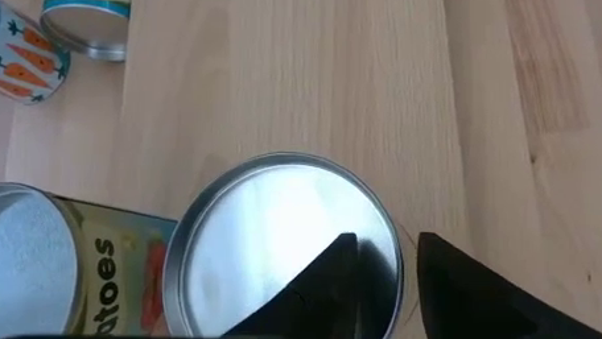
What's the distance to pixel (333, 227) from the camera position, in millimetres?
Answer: 122 mm.
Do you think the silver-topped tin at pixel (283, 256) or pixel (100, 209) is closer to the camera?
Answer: The silver-topped tin at pixel (283, 256).
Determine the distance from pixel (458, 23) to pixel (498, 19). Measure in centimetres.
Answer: 2.5 cm.
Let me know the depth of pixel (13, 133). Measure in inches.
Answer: 14.1 in.
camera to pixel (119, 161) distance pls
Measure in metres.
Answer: 0.265 m.
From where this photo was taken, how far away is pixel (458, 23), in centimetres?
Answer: 26.8 cm.
